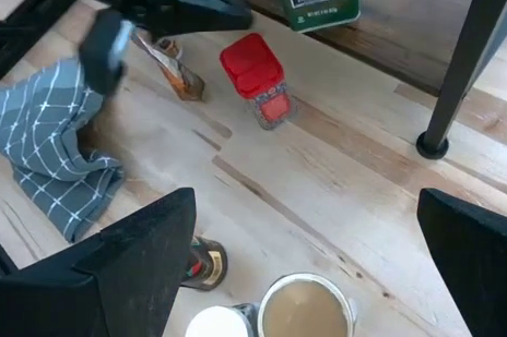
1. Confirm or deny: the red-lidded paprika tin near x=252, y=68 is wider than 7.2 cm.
no
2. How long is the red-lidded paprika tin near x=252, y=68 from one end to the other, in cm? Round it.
9 cm
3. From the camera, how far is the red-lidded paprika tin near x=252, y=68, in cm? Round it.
33 cm
